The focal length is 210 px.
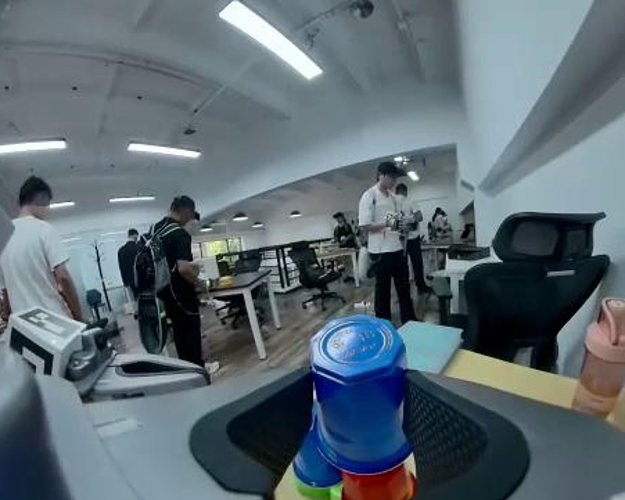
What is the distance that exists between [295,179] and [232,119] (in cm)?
173.8

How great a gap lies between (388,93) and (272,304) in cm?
335.0

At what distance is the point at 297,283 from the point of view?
454.6cm

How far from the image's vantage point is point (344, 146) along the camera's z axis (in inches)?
123.17

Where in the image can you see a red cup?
(376, 492)

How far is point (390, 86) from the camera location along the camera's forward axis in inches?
99.88

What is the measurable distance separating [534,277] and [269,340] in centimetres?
237.7

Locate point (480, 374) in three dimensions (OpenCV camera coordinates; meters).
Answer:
(0.329, 0.253, 0.290)

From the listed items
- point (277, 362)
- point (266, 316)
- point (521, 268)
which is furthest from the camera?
point (266, 316)

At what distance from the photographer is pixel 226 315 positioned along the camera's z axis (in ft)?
10.778

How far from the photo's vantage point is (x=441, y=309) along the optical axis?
0.894m

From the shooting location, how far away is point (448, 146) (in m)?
2.296

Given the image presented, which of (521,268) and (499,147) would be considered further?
(499,147)

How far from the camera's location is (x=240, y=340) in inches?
93.55

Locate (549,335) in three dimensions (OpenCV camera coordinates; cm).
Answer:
(85.2, 30.8, 41.9)

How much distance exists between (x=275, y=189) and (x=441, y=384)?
435.8cm

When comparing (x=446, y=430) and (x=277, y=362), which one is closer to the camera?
(x=446, y=430)

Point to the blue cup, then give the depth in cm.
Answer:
(359,391), 7.9 cm

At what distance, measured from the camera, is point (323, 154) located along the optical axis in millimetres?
3374
